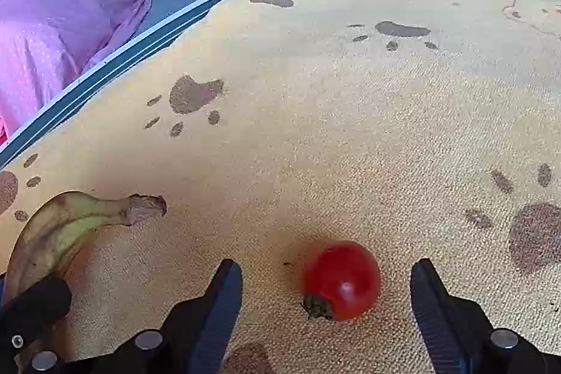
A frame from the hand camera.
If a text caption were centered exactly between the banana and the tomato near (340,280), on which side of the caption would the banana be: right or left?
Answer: left
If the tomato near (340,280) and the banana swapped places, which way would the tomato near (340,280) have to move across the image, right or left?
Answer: left
